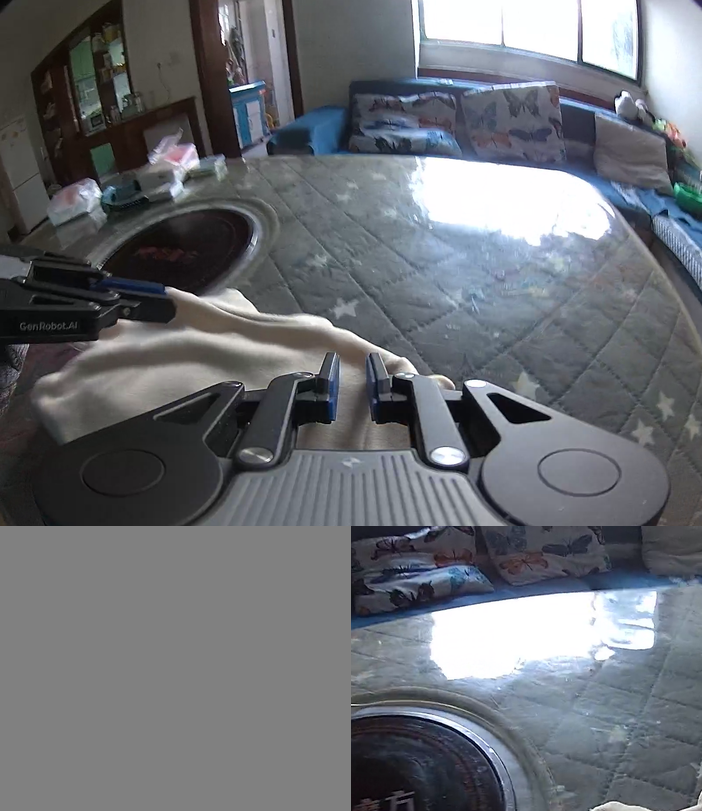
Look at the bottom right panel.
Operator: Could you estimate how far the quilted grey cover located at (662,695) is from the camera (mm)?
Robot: Roughly 336mm.
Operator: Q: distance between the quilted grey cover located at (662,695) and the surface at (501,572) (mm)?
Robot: 1633mm or so.
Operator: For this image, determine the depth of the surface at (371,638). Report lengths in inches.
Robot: Around 19in.
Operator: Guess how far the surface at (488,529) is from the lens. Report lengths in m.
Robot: About 1.88m.
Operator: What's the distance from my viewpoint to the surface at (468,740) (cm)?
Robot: 30cm from the camera.
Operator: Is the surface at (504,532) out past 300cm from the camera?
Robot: No.
